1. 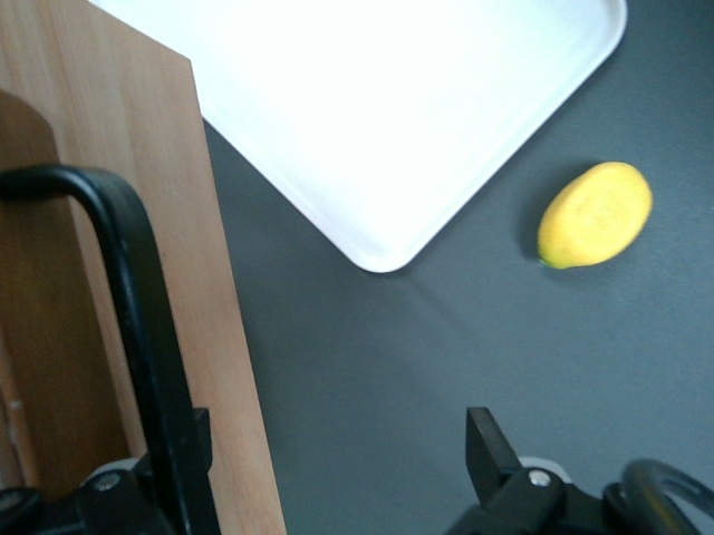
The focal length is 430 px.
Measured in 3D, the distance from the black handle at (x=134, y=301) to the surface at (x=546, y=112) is 0.319 m.
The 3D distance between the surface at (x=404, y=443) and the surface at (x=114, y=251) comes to 0.347 m.
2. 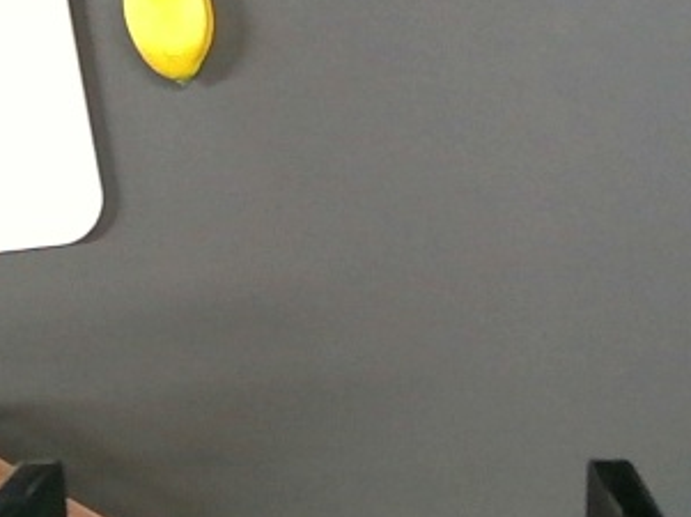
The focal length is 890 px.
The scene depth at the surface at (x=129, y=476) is 0.695 m.
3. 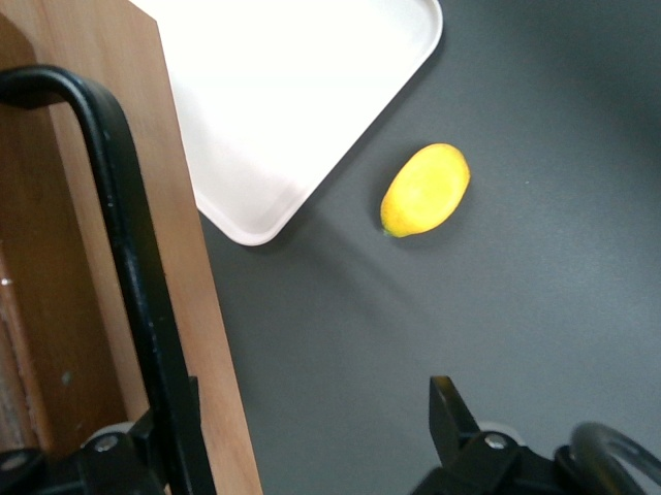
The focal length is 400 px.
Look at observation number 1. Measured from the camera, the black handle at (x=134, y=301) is 0.099 m away.
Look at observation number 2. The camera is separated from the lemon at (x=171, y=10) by 0.564 m.
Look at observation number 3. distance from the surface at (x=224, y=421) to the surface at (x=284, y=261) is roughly 0.203 m
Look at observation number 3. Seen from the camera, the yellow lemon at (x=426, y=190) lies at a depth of 0.315 m.
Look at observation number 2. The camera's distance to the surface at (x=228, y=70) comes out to 0.611 m.
